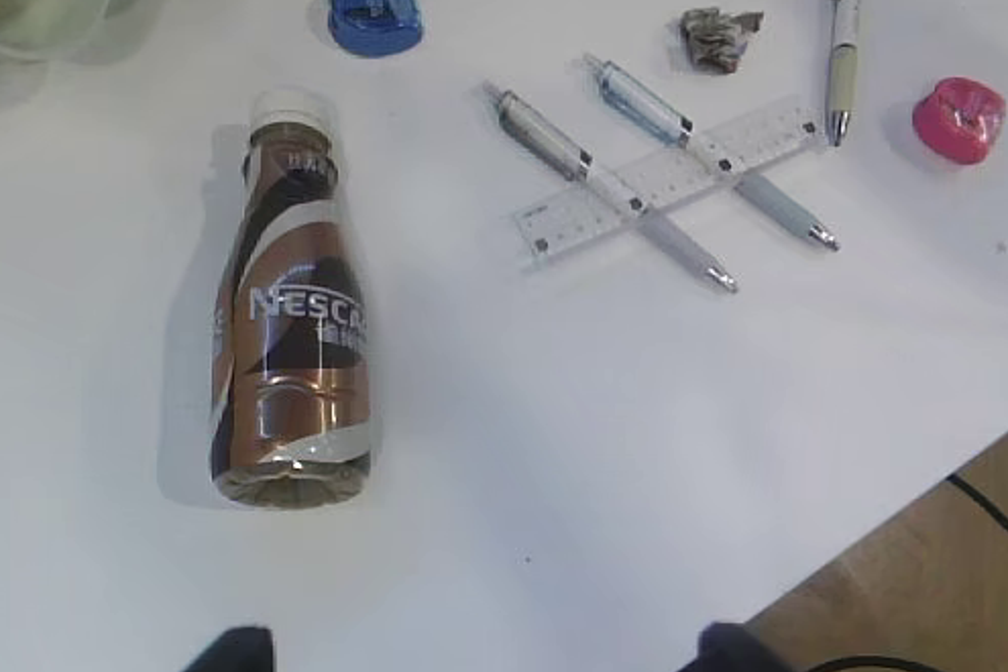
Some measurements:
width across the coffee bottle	5.2 centimetres.
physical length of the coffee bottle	16.7 centimetres.
